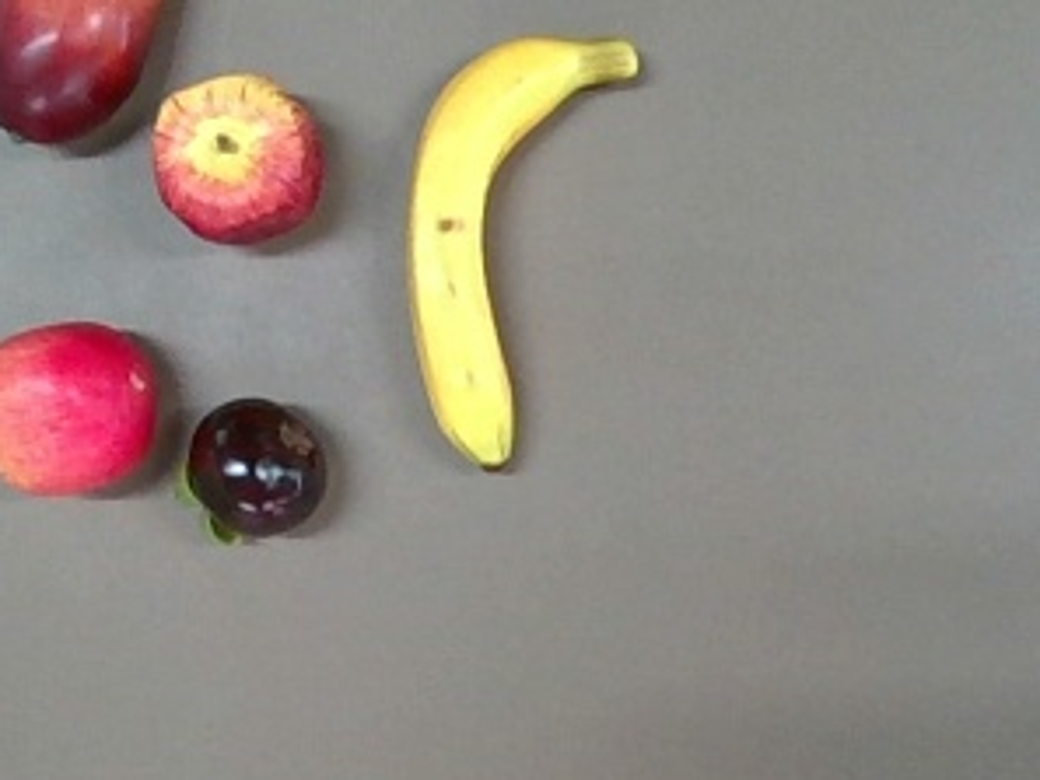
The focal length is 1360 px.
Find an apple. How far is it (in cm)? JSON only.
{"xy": [236, 138], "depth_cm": 54.5}
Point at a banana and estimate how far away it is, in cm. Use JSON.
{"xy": [523, 78], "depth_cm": 56.9}
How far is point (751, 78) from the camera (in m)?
0.599
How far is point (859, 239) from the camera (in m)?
0.604
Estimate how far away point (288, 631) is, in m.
0.632
